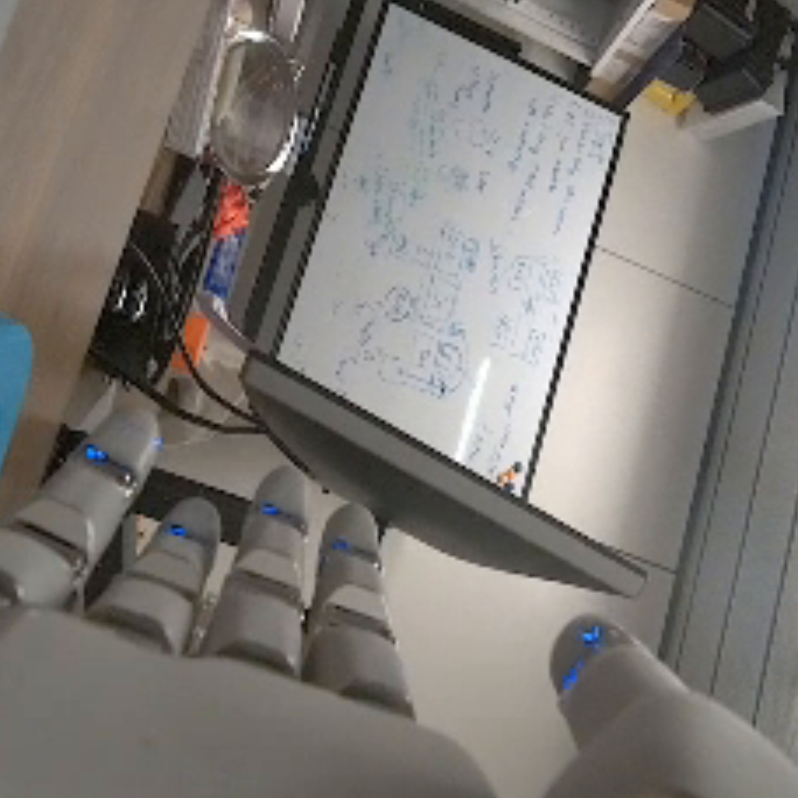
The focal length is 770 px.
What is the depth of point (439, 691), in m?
2.286
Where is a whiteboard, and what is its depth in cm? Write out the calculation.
Position in the image: (435, 295)
Opposite edges: (326, 206), (576, 287)
Span in the image = sqrt((576 - 326)**2 + (287 - 206)**2) = 263 px
Physical span ~ 71.5 cm
Distance from the camera = focal length * physical span / span in the image = 770 * 71.5 / 263 = 209.3 cm
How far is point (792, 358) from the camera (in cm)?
220.3
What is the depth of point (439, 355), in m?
2.071
